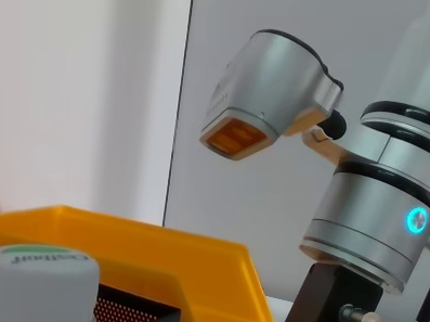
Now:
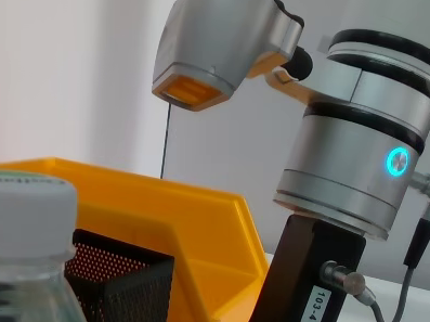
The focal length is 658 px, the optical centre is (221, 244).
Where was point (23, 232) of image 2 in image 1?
[50, 306]
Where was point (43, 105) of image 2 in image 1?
[54, 157]
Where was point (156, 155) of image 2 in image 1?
[160, 201]
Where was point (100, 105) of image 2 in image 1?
[107, 155]
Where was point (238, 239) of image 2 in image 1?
[241, 287]
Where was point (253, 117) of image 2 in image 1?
[255, 165]
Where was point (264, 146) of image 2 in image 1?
[266, 193]
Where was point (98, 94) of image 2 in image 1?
[105, 145]
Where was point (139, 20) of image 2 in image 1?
[146, 73]
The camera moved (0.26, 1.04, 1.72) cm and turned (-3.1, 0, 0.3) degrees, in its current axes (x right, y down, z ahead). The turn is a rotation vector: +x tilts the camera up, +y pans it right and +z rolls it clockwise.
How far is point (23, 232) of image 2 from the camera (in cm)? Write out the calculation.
Same point in image 1: (50, 306)
Lens distortion: small
Without the rotation = (50, 306) rotated by (3.1, 0, -0.3) degrees = (51, 271)
Parallax in y = 271 − 232 = 39 px
Pixels from centre = 271 − 244 = 27 px
Depth = (focal length × move down − pixels from centre × move ahead) ÷ parallax = (658 × 1.04 − 27 × 1.72) ÷ 39 = (684.32 − 46.44) ÷ 39 = 637.88 ÷ 39 = 16.4 cm
